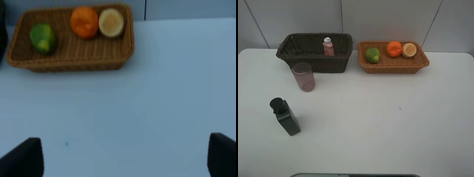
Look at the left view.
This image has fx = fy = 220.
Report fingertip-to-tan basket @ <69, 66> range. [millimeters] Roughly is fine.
431
